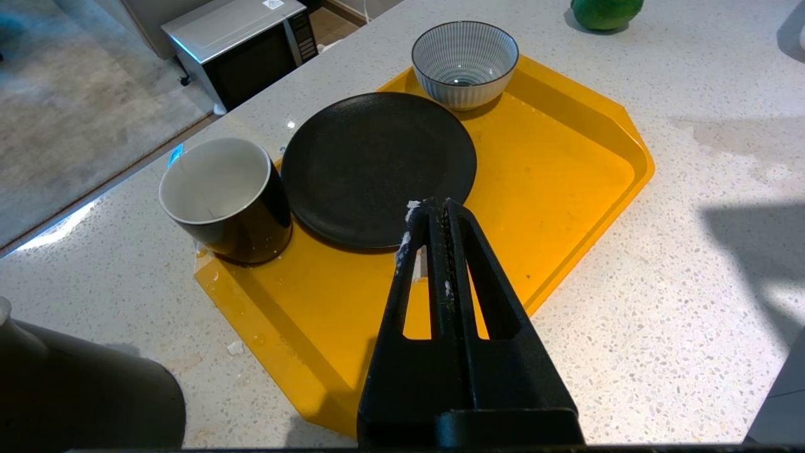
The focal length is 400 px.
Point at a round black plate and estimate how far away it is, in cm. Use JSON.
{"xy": [381, 151], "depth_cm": 44.4}
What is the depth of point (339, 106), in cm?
46.6
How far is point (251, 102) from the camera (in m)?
0.52
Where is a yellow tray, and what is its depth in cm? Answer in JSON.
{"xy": [566, 165], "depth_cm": 43.4}
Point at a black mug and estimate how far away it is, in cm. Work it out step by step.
Location: (222, 190)
Edges: (196, 146), (259, 261)
Apparent size = √((259 - 196)² + (261 - 146)²) = 131 px
True size ≈ 11.4 cm
Depth = focal length × true size / apparent size = 400 × 11.4 / 131 = 34.8 cm
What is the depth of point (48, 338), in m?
0.25
